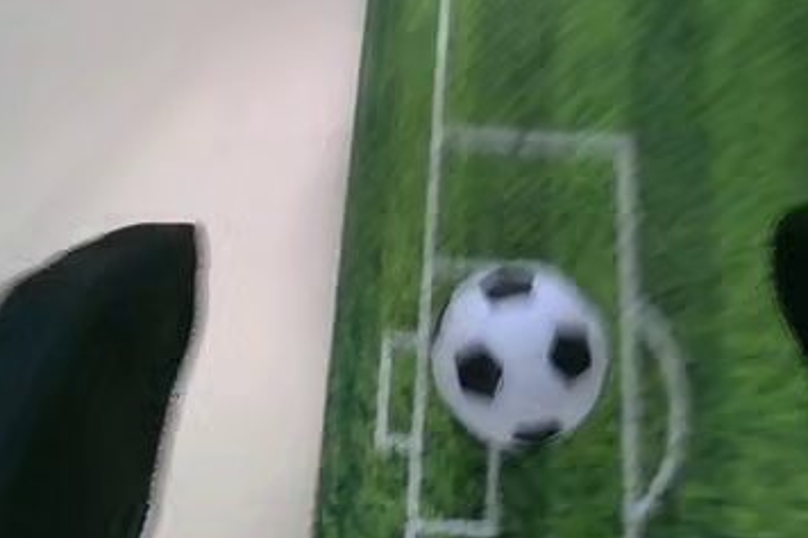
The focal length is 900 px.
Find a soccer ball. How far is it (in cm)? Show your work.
Position in the image: (520, 346)
Edges: (519, 262), (519, 446)
Size in pixels = 446 - 262 = 184 px
Actual size ≈ 2.6 cm
Depth = focal length · actual size / size in pixels = 900 · 2.6 / 184 = 12.7 cm
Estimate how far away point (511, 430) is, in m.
0.119
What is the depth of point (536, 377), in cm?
11.8
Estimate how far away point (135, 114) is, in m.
0.153
